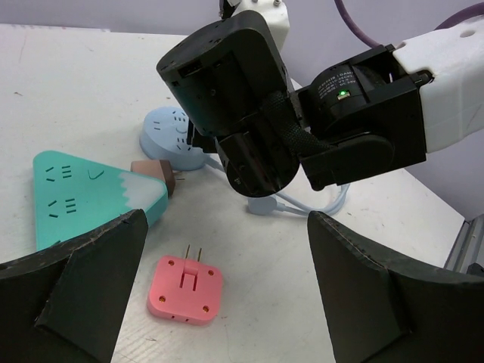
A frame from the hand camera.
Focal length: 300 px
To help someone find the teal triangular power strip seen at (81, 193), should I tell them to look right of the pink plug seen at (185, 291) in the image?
no
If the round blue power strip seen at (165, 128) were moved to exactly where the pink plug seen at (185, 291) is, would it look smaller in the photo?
no
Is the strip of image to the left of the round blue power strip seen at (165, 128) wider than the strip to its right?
no
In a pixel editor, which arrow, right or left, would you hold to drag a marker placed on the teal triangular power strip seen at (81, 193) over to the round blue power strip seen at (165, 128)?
right
